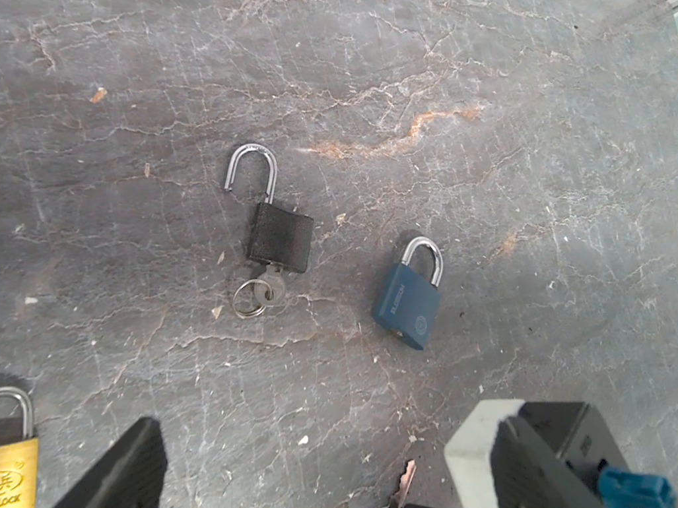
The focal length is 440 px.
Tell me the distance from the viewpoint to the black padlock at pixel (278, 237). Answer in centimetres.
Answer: 23.0 cm.
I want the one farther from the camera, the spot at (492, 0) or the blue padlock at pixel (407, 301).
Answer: The spot at (492, 0).
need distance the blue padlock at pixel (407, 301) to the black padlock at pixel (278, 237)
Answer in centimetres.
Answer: 8.8 cm.
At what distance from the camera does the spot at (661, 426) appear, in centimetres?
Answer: 42.4 cm.
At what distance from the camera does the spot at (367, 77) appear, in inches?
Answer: 11.5 in.
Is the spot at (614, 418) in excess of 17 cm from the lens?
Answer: Yes.
